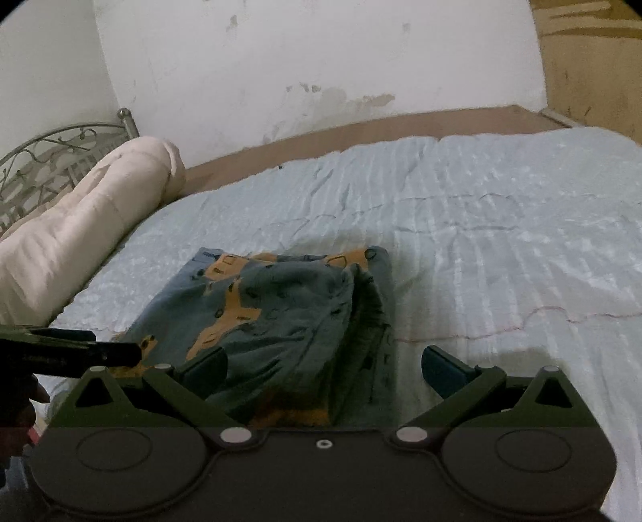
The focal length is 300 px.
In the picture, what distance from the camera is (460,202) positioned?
0.30 metres

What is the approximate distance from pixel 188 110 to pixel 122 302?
4.957 feet

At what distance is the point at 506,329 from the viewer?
158 mm

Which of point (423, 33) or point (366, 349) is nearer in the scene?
point (366, 349)

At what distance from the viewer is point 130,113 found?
1441 millimetres

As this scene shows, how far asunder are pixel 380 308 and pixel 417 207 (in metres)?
0.18

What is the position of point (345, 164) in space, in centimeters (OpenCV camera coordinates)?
(3.8, -20.4, 52.1)

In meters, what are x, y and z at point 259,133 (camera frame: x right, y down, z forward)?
(-0.341, -0.749, 1.422)

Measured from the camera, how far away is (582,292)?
154mm

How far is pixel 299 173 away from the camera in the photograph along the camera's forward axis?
56.4 cm

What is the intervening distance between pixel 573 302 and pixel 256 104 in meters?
1.56

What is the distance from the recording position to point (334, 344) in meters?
0.15

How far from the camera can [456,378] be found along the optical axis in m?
0.10

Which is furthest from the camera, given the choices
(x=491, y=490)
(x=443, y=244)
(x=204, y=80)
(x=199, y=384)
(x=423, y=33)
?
(x=204, y=80)

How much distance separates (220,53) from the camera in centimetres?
115.4

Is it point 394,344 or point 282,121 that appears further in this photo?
point 282,121

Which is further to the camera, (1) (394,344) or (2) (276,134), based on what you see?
(2) (276,134)

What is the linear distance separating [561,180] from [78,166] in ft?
6.47

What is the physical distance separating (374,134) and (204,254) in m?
0.85

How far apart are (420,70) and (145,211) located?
4.012 ft

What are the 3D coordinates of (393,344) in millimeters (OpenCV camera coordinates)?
(42, 41, 175)

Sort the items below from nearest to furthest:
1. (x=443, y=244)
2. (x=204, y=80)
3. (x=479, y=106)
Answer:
(x=443, y=244), (x=479, y=106), (x=204, y=80)

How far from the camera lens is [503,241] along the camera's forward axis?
23.2 centimetres
